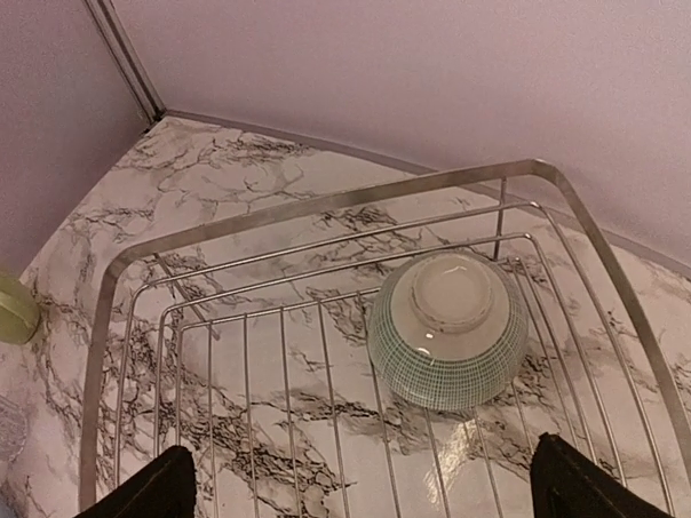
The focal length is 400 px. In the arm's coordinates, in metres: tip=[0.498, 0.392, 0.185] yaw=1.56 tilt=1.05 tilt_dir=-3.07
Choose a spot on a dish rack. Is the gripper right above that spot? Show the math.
Dish rack: pixel (343, 201)
Spot straight below the gripper: (393, 491)
Offset right in the picture ≈ -0.017 m
Offset up in the picture ≈ 0.158 m
Picture right, in the arm's axes = (cos(yaw), sin(yaw)) = (cos(1.56), sin(1.56)) = (0.011, 1.000)
Picture up, in the arm's axes = (-sin(yaw), cos(yaw)) = (-1.000, 0.011)
Move = offset right * picture right + offset up * picture up = -0.017 * (0.011, 1.000) + 0.158 * (-1.000, 0.011) = (-0.158, -0.015) m
Goal = tip + move = (0.498, 0.392) + (-0.158, -0.015) = (0.340, 0.377) m
Distance to move = sqrt((-0.158)^2 + (-0.015)^2) = 0.159 m
Lined up (within 0.02 m)? 0.159 >= 0.02, so no
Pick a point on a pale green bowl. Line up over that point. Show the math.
Pale green bowl: pixel (449, 332)
Spot straight below the gripper: (393, 491)
Offset right in the picture ≈ 0.038 m
Offset up in the picture ≈ 0.080 m
Picture right, in the arm's axes = (cos(yaw), sin(yaw)) = (cos(1.56), sin(1.56)) = (0.011, 1.000)
Picture up, in the arm's axes = (-sin(yaw), cos(yaw)) = (-1.000, 0.011)
Move = offset right * picture right + offset up * picture up = 0.038 * (0.011, 1.000) + 0.080 * (-1.000, 0.011) = (-0.080, 0.039) m
Goal = tip + move = (0.498, 0.392) + (-0.080, 0.039) = (0.418, 0.431) m
Distance to move = sqrt((-0.080)^2 + 0.039^2) = 0.089 m
Lined up to begin with (within 0.02 m)? 0.089 >= 0.02, so no
